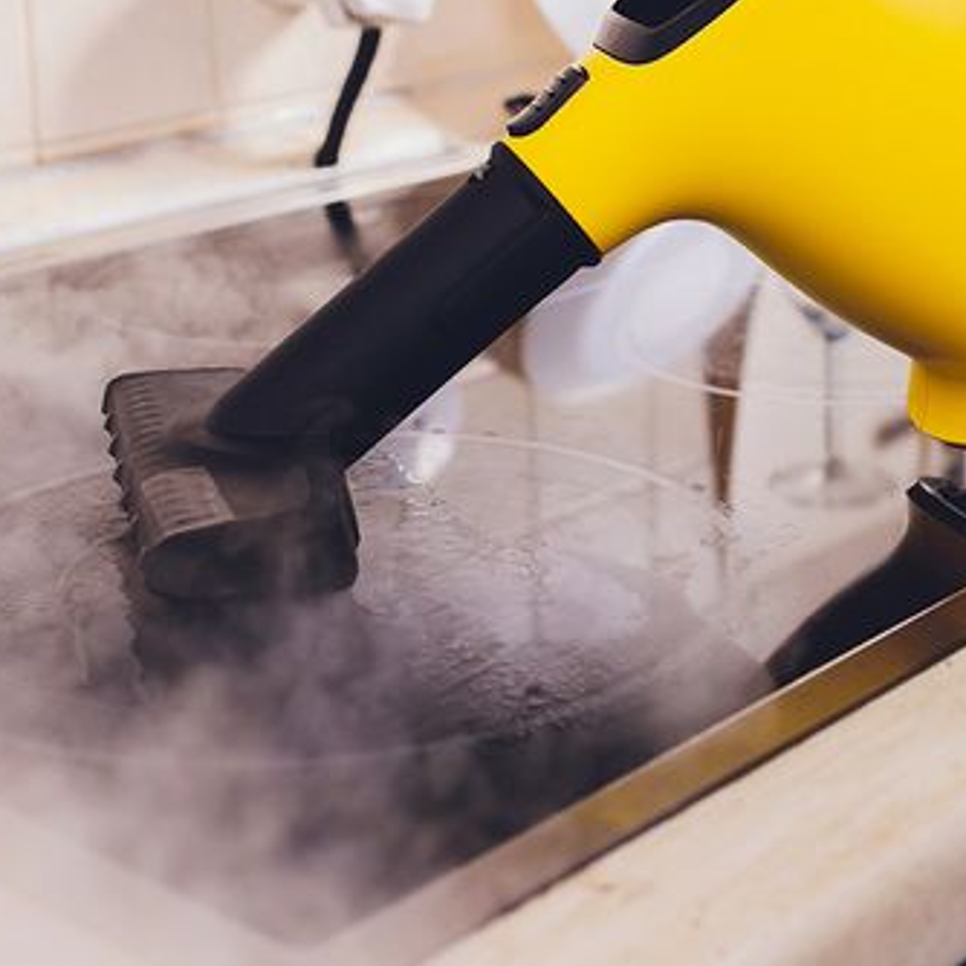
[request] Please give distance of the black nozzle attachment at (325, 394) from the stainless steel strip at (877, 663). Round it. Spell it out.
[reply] Twenty-one centimetres.
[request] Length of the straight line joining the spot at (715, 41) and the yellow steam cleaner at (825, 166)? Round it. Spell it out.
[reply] Six centimetres.
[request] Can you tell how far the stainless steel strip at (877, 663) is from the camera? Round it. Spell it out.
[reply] One hundred nine centimetres.
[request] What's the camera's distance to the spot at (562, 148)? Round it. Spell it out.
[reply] One hundred twelve centimetres.
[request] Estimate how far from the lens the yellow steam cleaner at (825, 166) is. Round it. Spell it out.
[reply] One hundred thirteen centimetres.
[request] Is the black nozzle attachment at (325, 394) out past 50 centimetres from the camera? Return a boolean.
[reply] True
